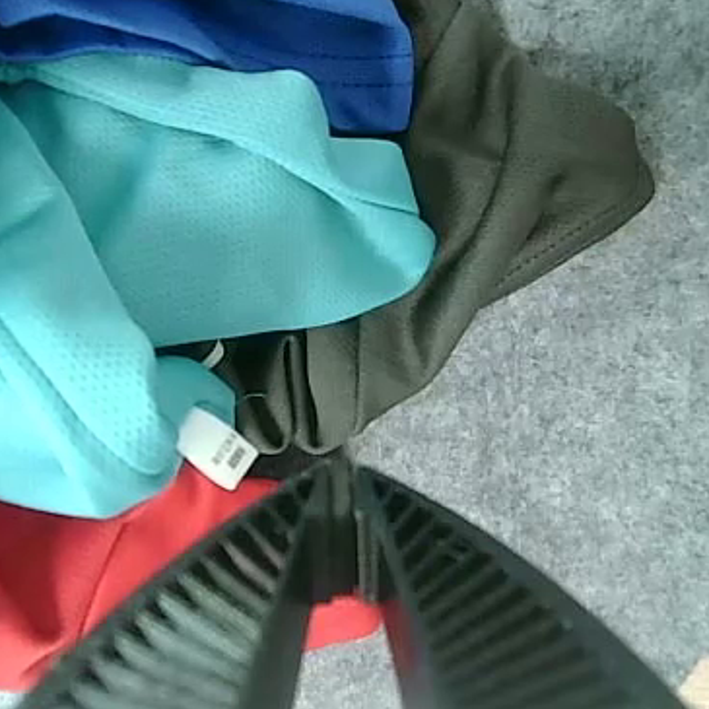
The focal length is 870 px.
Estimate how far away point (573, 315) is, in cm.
23.1
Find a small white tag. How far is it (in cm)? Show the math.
Location: (214, 447)
Edge pixels: (181, 426), (245, 470)
Size in pixels = √((245 - 181)² + (470 - 426)²) = 78 px
Physical size ≈ 1.4 cm
Distance = focal length × physical size / size in pixels = 870 × 1.4 / 78 = 15.6 cm
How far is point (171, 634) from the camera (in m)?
0.093
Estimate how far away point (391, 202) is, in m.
0.178
